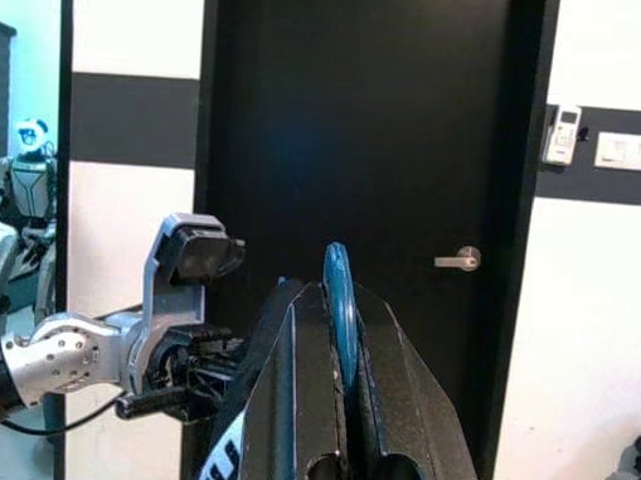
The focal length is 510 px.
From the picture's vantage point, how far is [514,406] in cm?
122.1

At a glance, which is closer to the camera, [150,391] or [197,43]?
[150,391]

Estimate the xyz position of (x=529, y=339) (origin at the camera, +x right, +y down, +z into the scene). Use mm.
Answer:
(480, 229, 1204)

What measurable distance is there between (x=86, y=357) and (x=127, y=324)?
1.57 inches

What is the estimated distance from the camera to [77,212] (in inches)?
45.66

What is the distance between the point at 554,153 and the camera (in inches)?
43.47

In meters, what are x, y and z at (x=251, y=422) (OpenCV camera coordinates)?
(-0.009, 0.025, 0.069)

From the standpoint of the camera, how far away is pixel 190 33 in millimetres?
1104

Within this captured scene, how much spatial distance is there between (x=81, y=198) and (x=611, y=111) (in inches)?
46.84

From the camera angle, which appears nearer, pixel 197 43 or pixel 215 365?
pixel 215 365

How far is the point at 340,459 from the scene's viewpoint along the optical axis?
6.5 centimetres

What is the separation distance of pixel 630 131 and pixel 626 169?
8.0 cm

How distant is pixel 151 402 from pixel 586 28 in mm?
1153

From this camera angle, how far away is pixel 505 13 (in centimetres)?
118.1

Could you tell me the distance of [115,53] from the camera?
3.633ft

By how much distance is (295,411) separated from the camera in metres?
0.068

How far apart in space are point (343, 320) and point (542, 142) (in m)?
1.161

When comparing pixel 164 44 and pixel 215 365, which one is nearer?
pixel 215 365

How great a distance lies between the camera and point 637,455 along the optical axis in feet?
3.937

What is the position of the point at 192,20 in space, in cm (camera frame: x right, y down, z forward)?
(-28.5, -48.6, 110.1)
